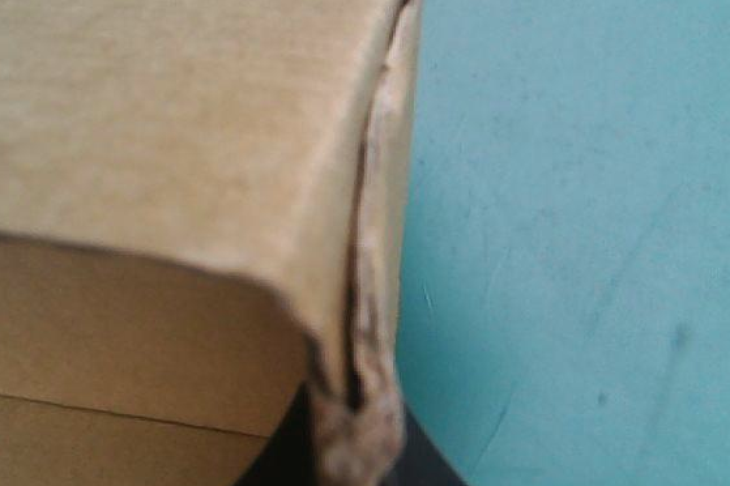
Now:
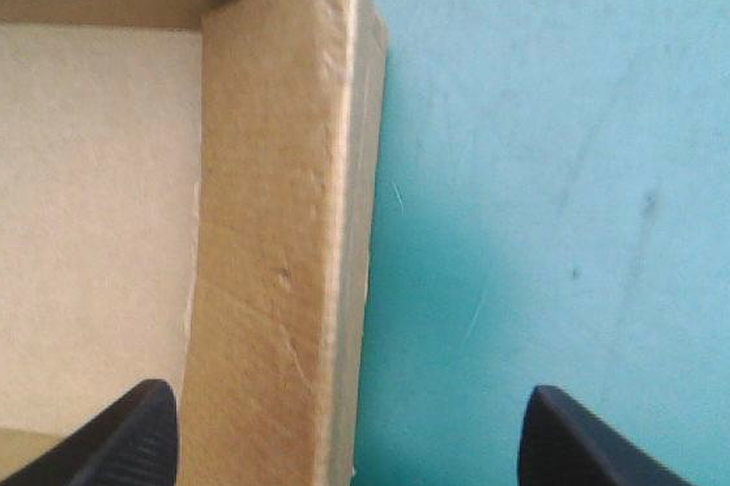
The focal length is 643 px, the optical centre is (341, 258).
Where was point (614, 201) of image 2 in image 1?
[645, 330]
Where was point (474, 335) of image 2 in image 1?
[494, 450]
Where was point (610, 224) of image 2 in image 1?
[640, 351]
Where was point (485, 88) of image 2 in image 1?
[523, 204]
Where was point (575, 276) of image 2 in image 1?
[601, 400]
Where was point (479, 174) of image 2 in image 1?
[512, 287]
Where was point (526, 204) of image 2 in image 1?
[557, 322]
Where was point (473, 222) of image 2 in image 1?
[502, 335]
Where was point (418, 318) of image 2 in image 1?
[438, 426]
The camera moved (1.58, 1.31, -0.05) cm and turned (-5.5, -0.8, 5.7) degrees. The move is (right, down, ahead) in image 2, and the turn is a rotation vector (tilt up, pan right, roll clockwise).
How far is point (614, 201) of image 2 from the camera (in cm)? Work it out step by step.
Same point in image 1: (645, 330)
Lens distortion: small
With the camera's turn undone = (645, 330) rotated by (5.5, 0.8, -5.7) degrees = (657, 237)
Parallax in x = 657 − 614 = 43 px
Pixels from centre = 657 − 341 = 316 px
Depth = (focal length × move right − pixels from centre × move ahead) / parallax = (643 × 1.58 − 316 × (-0.05)) / 43 = (1015.94 − (-15.8)) / 43 = 1031.74 / 43 = 24.0 cm
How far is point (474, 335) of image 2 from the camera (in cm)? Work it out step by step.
Same point in image 1: (494, 450)
Lens distortion: small
With the camera's turn undone = (494, 450) rotated by (5.5, 0.8, -5.7) degrees = (515, 369)
Parallax in x = 515 − 474 = 41 px
Pixels from centre = 515 − 341 = 174 px
Depth = (focal length × move right − pixels from centre × move ahead) / parallax = (643 × 1.58 − 174 × (-0.05)) / 41 = (1015.94 − (-8.7)) / 41 = 1024.64 / 41 = 25.0 cm
